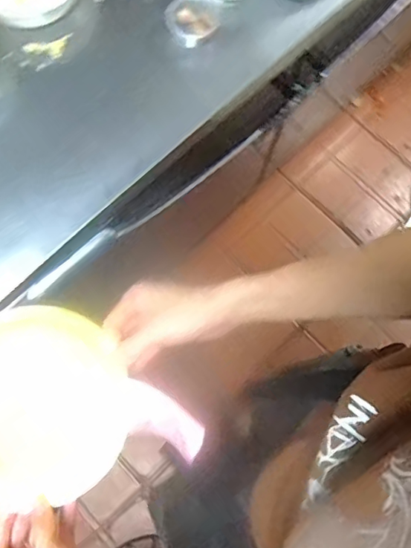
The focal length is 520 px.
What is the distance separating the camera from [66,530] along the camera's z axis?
460mm

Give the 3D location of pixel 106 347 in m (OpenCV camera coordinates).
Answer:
(-0.091, 0.068, 0.476)

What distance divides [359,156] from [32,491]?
4.642 feet

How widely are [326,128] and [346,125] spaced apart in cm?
6.5

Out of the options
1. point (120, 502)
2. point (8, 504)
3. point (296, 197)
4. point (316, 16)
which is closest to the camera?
point (8, 504)

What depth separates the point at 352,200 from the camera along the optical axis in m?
1.57

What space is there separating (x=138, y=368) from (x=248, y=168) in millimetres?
1128

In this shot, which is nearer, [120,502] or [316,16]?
[316,16]

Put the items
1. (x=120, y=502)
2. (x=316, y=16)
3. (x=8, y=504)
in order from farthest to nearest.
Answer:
(x=120, y=502), (x=316, y=16), (x=8, y=504)

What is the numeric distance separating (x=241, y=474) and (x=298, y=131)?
3.894 feet

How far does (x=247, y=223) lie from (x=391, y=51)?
0.69 meters

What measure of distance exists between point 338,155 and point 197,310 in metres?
1.25

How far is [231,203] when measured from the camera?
60.22 inches

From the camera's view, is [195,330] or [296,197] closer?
[195,330]

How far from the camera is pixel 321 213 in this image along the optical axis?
155.2cm

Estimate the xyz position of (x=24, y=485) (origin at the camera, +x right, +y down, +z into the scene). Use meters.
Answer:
(-0.159, 0.186, 0.453)

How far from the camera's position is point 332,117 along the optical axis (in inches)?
62.93

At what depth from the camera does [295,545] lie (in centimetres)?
34.7

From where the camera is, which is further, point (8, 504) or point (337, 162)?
point (337, 162)

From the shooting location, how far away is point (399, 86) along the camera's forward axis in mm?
1623

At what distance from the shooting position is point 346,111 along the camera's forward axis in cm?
160.9

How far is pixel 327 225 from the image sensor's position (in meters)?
1.55

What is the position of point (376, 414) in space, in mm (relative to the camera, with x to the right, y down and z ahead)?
(120, 99, 374)
